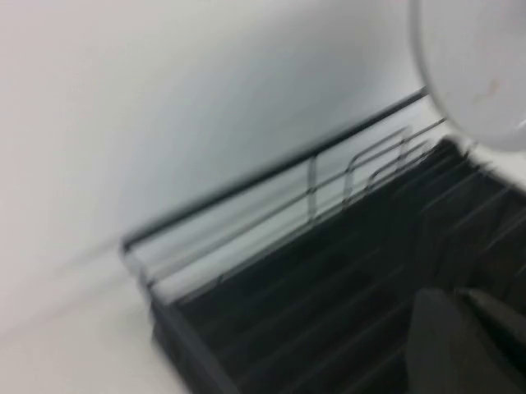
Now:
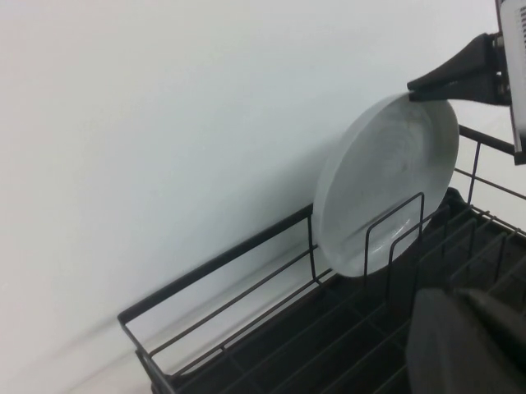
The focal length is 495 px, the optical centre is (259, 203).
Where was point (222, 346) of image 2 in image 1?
[216, 280]
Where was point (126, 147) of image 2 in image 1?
[130, 67]
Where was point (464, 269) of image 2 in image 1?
[463, 220]
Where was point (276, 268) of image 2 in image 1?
[273, 205]
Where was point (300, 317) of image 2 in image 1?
[295, 256]
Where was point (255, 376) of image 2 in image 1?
[247, 310]
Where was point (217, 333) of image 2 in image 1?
[211, 266]
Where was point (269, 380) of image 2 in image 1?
[261, 315]
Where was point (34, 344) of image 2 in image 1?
[26, 266]
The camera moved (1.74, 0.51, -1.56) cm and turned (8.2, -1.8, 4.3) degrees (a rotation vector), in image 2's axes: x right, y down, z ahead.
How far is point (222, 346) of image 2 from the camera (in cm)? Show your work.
Match in image 1: (216, 280)
Lens distortion: small
With the camera's turn undone = (216, 280) rotated by (-8.2, 1.8, -4.3) degrees = (239, 357)
Parallax in x = 239 - 222 = 17 px
Pixels from centre = 239 - 259 = -20 px
Depth = (focal length · move right - pixels from centre · move ahead) / parallax = (495 · 1.74 - (-20) · (-1.56)) / 17 = (861.3 - 31.2) / 17 = 830.1 / 17 = 48.8 cm
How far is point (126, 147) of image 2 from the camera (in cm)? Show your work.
Match in image 1: (130, 67)
Lens distortion: small
With the camera's turn undone = (130, 67) rotated by (-8.2, 1.8, -4.3) degrees = (143, 151)
Parallax in x = 143 - 126 = 17 px
Pixels from centre = 143 - 259 = -116 px
Depth = (focal length · move right - pixels from centre · move ahead) / parallax = (495 · 1.74 - (-116) · (-1.56)) / 17 = (861.3 - 180.96) / 17 = 680.34 / 17 = 40.0 cm
